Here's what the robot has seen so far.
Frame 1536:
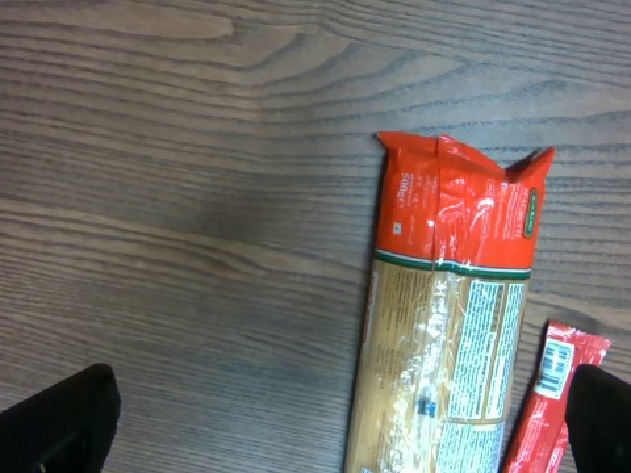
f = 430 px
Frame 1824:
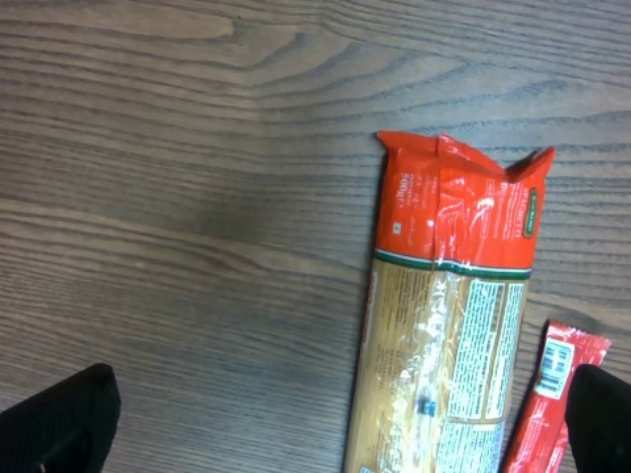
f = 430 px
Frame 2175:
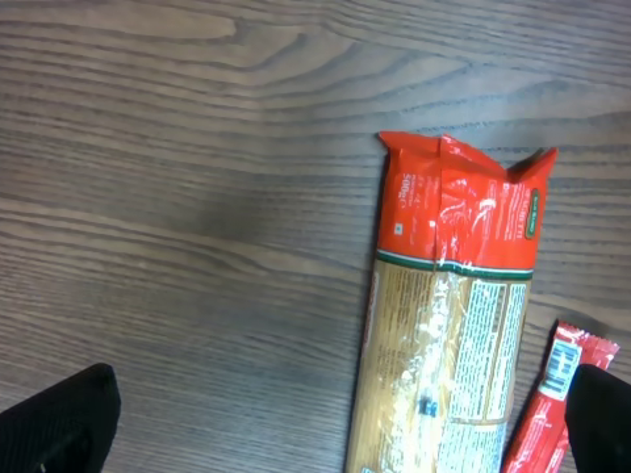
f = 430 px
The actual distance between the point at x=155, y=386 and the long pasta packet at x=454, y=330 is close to 0.183 m.
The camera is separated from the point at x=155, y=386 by 0.267 m.
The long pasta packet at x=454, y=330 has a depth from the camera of 0.211 m.
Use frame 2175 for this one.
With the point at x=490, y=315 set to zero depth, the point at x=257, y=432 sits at 0.056 m.
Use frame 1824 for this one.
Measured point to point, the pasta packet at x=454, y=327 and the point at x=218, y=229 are 0.141 m apart.
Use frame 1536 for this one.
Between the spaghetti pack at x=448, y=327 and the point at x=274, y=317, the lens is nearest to the spaghetti pack at x=448, y=327.
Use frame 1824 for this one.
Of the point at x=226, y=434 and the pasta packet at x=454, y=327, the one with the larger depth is the point at x=226, y=434.
